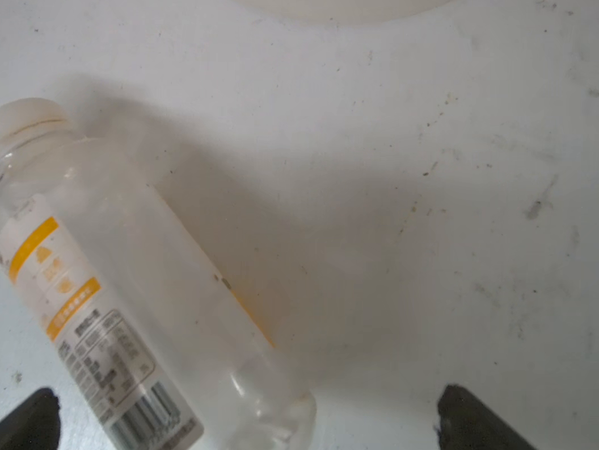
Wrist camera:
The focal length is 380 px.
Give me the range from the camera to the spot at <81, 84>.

roughly 16.6cm

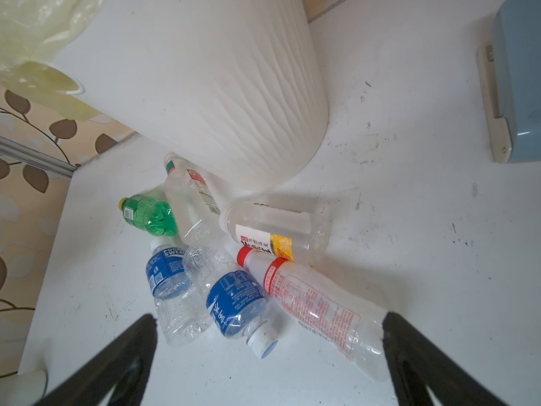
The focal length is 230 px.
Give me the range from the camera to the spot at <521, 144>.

roughly 20.2cm

